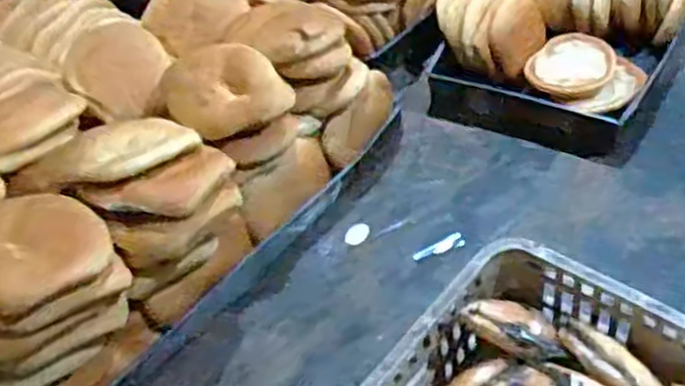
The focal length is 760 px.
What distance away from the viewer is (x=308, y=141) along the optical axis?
45.08 inches

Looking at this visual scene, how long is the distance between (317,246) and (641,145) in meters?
0.57

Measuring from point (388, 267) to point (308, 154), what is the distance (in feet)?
0.68

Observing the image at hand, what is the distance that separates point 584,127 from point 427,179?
0.979 feet

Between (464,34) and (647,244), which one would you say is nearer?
(647,244)

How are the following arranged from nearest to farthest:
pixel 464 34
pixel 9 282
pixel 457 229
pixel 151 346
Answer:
1. pixel 9 282
2. pixel 151 346
3. pixel 457 229
4. pixel 464 34

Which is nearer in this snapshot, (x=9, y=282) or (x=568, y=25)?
(x=9, y=282)

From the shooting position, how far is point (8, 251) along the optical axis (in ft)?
3.00

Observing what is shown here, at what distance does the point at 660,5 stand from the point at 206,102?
835mm

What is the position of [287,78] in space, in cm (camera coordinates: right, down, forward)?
(-7.3, -16.2, 109.9)

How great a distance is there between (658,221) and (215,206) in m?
0.66

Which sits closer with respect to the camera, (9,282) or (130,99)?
(9,282)

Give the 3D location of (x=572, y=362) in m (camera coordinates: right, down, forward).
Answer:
(0.262, 0.194, 0.845)

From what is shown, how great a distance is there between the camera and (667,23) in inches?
52.26

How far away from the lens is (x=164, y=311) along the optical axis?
1026 millimetres

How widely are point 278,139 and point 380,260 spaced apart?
9.53 inches

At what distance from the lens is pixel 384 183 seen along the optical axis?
1.26 metres

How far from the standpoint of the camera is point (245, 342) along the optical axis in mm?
1098

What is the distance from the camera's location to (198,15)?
127.2 centimetres

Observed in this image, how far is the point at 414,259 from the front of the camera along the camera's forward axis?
1.16 metres

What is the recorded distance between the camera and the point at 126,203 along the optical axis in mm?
958

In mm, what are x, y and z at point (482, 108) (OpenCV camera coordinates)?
(254, -152, 1342)

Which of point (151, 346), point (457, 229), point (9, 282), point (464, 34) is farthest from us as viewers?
point (464, 34)
